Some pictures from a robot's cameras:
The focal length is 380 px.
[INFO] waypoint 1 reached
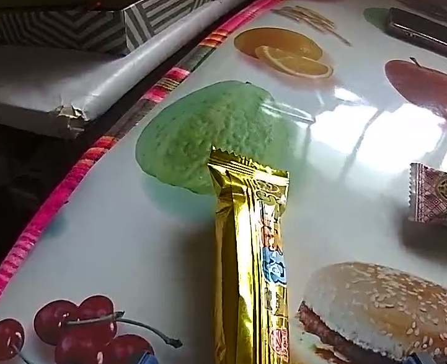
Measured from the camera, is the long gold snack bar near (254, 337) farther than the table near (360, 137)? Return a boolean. false
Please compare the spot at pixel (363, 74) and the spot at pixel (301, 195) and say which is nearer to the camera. the spot at pixel (301, 195)
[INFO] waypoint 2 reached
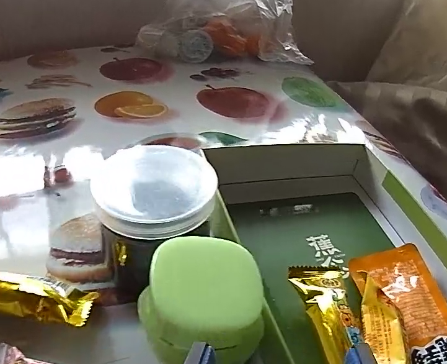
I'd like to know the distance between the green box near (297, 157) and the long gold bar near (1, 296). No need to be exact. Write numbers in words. twenty-three centimetres
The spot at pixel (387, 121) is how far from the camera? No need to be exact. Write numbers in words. sixty-three centimetres
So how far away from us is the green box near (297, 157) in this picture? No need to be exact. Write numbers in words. thirty centimetres
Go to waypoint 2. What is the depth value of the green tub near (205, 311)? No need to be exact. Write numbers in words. fourteen centimetres
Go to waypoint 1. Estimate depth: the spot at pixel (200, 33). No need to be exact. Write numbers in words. thirty-four centimetres
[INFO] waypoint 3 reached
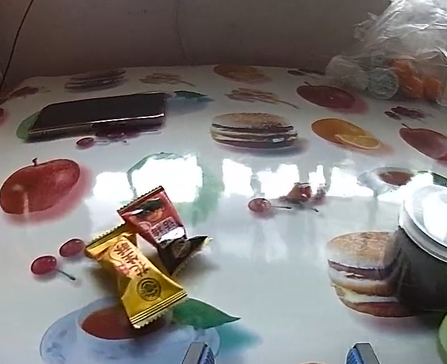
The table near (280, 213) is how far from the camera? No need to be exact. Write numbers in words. thirty centimetres
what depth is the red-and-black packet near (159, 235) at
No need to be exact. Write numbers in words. twenty-five centimetres
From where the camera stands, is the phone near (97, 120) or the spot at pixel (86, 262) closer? the spot at pixel (86, 262)
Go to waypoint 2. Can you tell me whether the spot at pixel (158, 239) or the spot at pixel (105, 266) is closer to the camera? the spot at pixel (158, 239)
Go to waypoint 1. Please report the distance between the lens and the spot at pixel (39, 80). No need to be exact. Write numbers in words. twenty-five centimetres
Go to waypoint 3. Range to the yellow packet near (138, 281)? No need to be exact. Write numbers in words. twenty-two centimetres
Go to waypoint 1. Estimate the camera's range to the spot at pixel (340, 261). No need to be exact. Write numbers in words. fifteen centimetres
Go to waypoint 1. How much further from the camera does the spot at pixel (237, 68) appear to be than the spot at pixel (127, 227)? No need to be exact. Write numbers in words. nine centimetres
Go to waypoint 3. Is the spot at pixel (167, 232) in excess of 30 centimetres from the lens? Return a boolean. false
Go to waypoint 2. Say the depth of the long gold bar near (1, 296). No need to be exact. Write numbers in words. eighteen centimetres
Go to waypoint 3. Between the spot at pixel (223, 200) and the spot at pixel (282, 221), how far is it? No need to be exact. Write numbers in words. five centimetres
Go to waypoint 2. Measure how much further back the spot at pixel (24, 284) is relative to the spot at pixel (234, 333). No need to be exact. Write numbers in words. four centimetres
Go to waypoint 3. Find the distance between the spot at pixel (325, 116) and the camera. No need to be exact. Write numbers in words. forty-six centimetres
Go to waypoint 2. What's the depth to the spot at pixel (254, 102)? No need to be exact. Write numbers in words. forty-three centimetres
